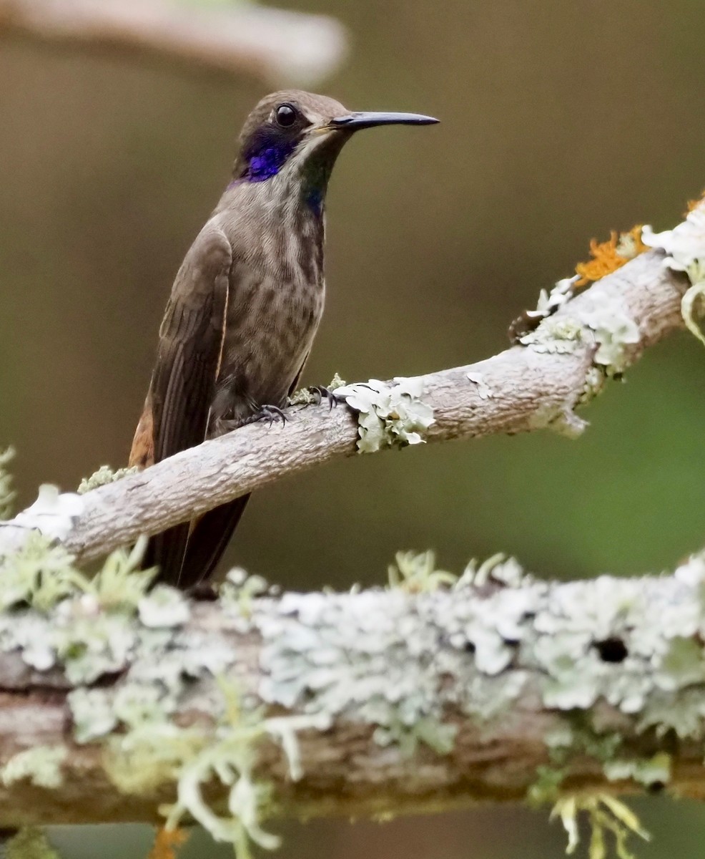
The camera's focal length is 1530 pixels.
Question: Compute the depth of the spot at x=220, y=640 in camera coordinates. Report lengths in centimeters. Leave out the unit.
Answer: 17.1

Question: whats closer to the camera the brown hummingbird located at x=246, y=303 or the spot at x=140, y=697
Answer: spot at x=140, y=697

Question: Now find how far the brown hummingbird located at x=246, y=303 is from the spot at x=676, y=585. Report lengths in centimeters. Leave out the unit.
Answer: 10.7

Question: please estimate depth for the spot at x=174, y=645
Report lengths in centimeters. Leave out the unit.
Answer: 17.0

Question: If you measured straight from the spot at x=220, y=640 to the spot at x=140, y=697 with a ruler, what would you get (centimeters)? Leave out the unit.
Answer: 1.1

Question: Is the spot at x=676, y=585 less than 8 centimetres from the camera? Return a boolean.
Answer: False

